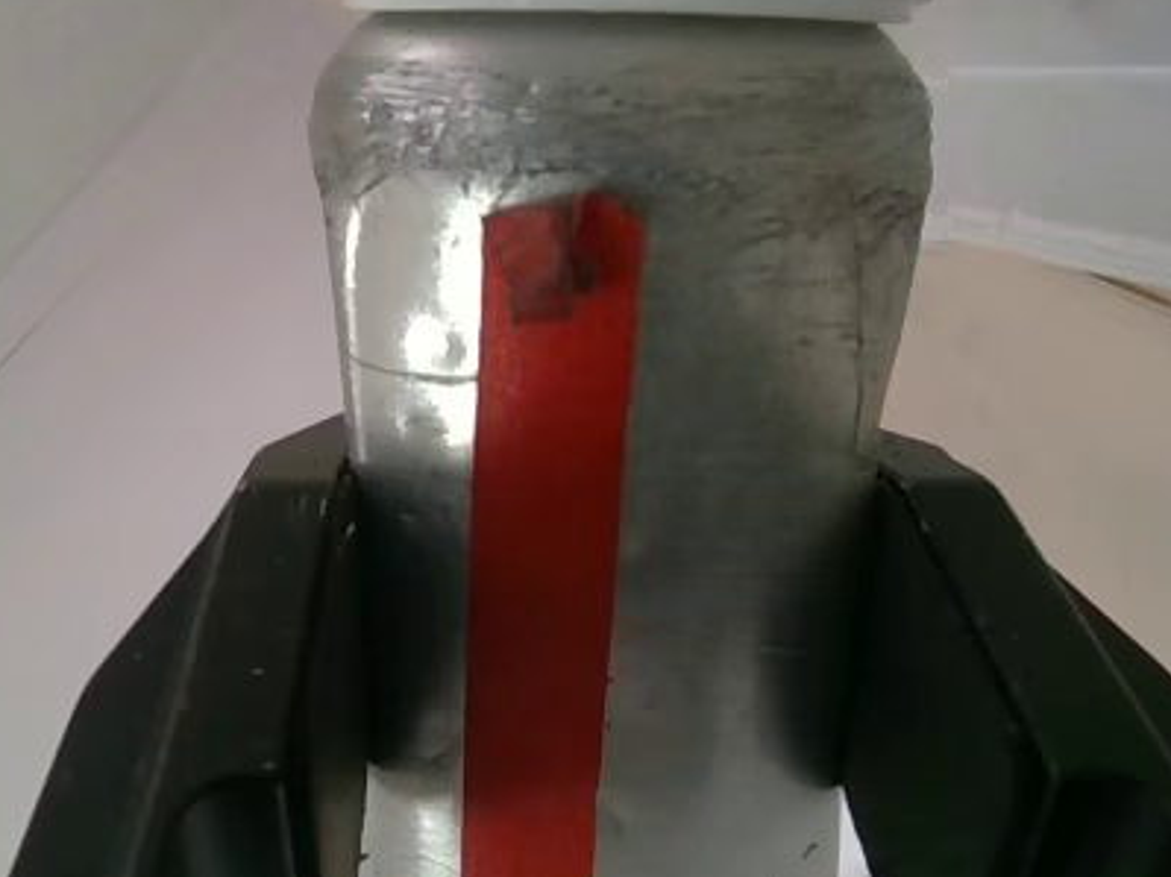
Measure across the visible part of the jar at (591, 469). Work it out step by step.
Actual size: about 3.5 cm
Opposite edges: (356, 469), (873, 469)
Size in pixels = 873 - 356 = 517 px
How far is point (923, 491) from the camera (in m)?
0.08
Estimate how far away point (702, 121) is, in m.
0.07
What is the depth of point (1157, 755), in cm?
6.1
